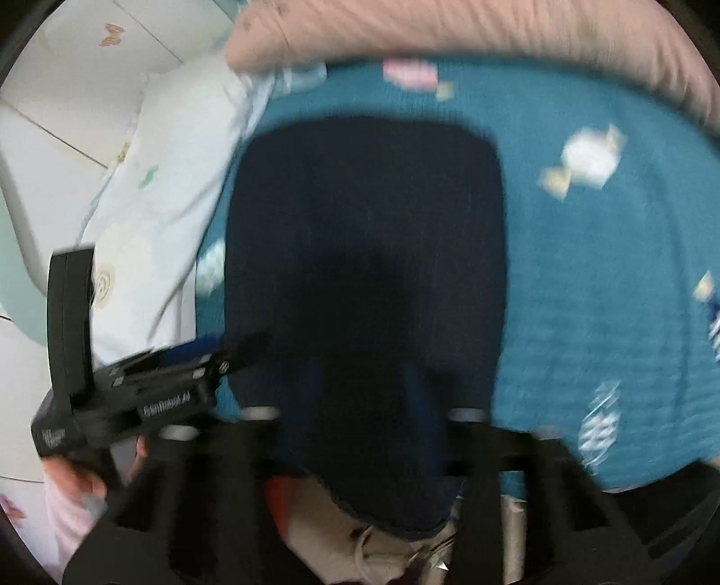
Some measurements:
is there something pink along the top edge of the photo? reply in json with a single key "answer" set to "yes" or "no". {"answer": "yes"}
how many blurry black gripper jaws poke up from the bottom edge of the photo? there are two black gripper jaws at the bottom.
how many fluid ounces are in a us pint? 16 fluid ounces
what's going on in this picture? a dark piece of fabric is laid out on a patterned teal cover, with a black gripper device held off to the left.
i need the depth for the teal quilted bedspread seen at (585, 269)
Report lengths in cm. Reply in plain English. The distance from the camera to the teal quilted bedspread seen at (585, 269) is 20.7 cm.
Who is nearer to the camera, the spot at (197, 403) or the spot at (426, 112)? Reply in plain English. Of the spot at (426, 112) and the spot at (197, 403), the one nearer the lens is the spot at (197, 403).
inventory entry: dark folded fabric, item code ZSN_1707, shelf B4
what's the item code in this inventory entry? the item code is ZSN_1707.
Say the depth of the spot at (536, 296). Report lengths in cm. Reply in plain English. From the lens, the spot at (536, 296) is about 21.8 cm away.
